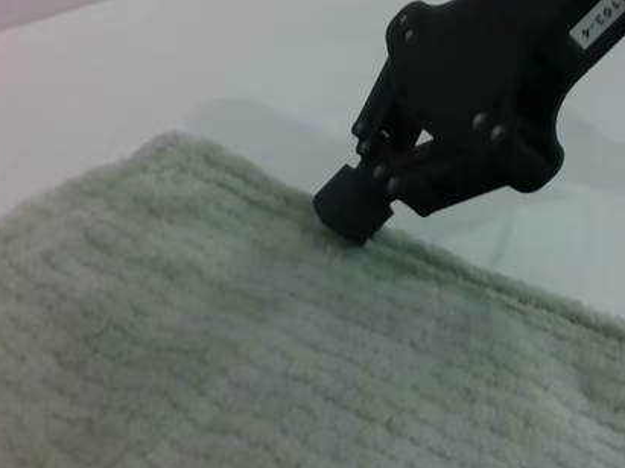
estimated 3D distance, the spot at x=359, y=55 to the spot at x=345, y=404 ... 27.4 centimetres
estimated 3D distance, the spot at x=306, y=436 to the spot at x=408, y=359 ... 4.7 centimetres
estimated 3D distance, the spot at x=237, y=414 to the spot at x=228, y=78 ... 22.3 centimetres
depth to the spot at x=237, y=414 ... 24.6 centimetres
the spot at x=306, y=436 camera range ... 24.3 centimetres
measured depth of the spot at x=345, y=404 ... 25.6 centimetres
